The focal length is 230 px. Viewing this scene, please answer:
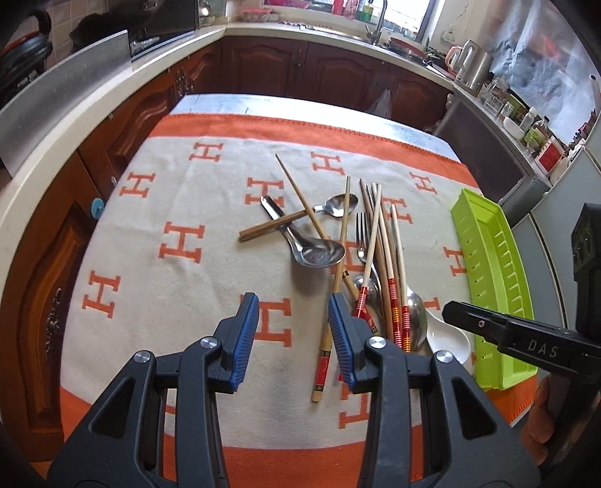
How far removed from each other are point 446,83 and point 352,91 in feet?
1.611

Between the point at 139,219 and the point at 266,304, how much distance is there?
0.174m

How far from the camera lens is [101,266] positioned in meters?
0.184

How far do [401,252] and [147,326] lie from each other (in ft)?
0.891

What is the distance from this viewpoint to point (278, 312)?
19.8 cm

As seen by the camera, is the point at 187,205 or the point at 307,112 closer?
the point at 187,205

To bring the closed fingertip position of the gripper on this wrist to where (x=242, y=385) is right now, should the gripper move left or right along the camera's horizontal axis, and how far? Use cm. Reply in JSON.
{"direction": "left", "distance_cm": 4.2}

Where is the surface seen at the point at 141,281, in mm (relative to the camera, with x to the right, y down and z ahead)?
(-150, 45, 188)

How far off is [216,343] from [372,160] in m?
0.352

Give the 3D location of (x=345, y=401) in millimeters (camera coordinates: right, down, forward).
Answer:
(45, 144, 160)

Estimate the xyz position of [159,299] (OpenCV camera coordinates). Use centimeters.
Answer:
(-12.5, 6.0, 18.3)

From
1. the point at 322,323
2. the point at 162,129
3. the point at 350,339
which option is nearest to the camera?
the point at 350,339

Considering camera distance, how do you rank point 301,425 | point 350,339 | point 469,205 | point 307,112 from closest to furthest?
point 350,339, point 301,425, point 469,205, point 307,112

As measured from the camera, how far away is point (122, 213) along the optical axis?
0.731ft

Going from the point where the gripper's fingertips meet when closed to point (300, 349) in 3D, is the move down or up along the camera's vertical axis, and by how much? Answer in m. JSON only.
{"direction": "down", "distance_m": 0.064}

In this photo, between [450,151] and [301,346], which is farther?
[450,151]

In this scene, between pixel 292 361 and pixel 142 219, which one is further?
pixel 142 219

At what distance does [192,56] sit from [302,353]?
774 millimetres

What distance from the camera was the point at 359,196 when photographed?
0.969 feet

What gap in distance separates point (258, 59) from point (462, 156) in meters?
0.974

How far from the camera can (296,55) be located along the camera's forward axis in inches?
29.30

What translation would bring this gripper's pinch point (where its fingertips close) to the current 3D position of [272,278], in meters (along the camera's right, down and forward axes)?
(-0.021, 0.006, 0.085)

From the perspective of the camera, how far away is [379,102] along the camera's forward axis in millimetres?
889

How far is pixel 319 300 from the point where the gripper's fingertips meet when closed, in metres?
0.088

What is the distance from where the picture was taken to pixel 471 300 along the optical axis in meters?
0.234

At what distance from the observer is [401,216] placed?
290mm

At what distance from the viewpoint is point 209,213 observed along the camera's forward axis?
0.243m
